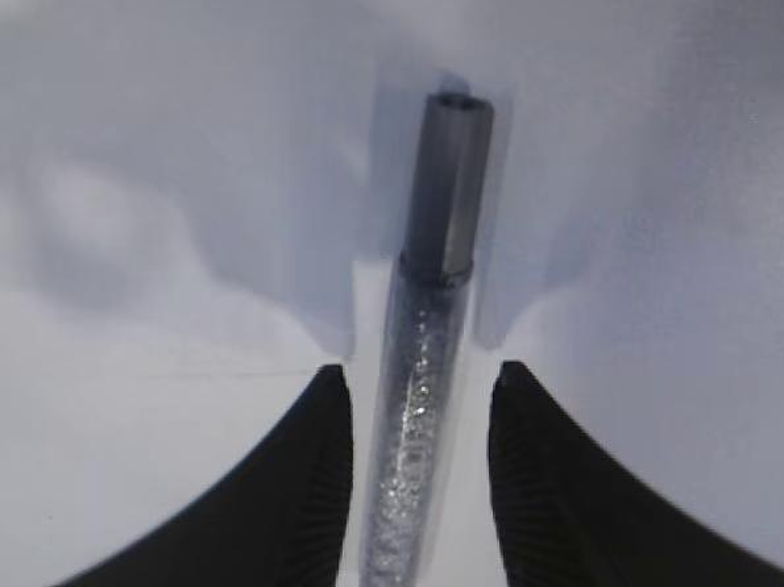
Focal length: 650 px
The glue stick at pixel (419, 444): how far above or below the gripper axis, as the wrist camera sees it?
22 mm down

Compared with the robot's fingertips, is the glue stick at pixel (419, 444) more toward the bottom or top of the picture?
bottom

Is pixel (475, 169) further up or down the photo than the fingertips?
up

